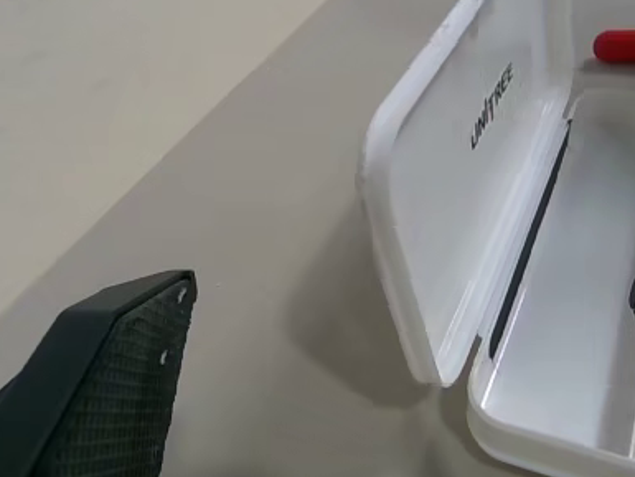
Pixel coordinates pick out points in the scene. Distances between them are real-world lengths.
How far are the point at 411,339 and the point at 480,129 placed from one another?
0.072m

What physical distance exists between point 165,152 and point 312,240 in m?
0.114

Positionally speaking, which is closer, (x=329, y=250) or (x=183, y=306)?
(x=183, y=306)

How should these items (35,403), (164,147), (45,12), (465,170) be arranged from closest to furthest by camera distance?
(35,403) → (465,170) → (164,147) → (45,12)

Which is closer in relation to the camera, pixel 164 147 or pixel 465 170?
pixel 465 170

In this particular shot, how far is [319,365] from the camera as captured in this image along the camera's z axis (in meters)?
0.206

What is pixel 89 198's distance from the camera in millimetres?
311

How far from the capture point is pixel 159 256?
10.56 inches

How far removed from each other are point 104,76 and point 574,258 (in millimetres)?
304

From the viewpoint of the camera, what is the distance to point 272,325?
0.222 metres

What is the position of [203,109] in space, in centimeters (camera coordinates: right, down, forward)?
(-6.0, -6.9, 35.2)

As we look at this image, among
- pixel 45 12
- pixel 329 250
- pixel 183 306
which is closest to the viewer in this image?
pixel 183 306

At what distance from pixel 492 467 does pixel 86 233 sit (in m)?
0.202

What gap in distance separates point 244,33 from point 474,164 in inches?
10.59

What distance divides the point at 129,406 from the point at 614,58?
0.298 m

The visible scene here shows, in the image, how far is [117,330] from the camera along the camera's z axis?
7.6 cm

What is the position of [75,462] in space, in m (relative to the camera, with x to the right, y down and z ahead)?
(-0.024, 0.022, 0.065)

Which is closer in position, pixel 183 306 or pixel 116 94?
pixel 183 306

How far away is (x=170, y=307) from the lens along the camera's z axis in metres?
0.096

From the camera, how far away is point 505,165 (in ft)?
0.685

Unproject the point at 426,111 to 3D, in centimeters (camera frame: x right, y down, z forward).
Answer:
(2.5, -2.9, 14.7)

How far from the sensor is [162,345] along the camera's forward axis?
0.090m

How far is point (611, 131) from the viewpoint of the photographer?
0.847 feet
